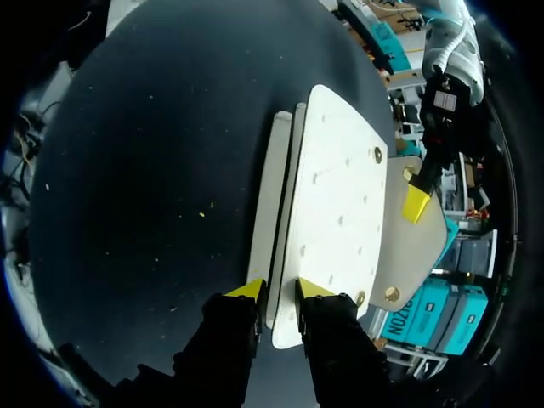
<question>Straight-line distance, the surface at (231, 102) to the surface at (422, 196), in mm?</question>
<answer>~205 mm.</answer>
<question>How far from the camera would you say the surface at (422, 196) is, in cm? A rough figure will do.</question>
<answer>~14 cm.</answer>
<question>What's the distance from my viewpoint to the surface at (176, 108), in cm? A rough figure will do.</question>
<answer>~10 cm.</answer>
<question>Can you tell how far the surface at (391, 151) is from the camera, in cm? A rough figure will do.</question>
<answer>~45 cm.</answer>
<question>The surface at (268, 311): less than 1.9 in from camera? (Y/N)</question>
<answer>N.</answer>
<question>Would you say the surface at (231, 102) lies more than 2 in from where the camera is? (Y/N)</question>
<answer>Y.</answer>
